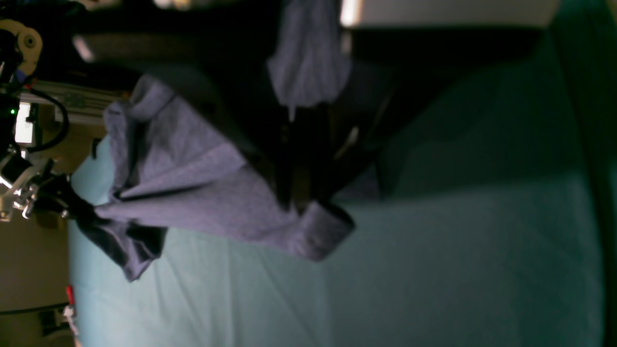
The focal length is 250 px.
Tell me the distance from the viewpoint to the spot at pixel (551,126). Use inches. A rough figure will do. Roughly 4 in
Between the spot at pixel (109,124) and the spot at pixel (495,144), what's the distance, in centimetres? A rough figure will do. Roughly 68 cm
